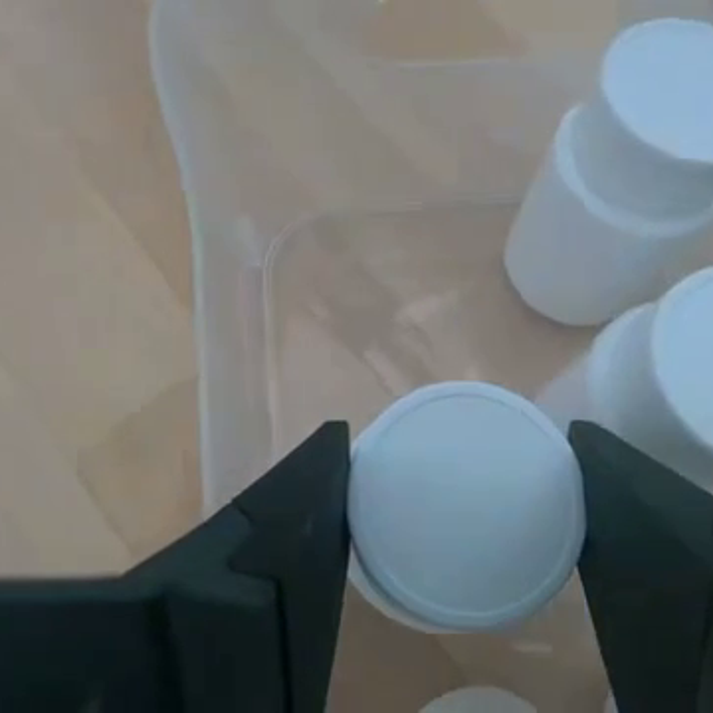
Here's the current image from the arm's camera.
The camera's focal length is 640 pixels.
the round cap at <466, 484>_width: 3 cm.
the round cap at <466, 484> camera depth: 10 cm.
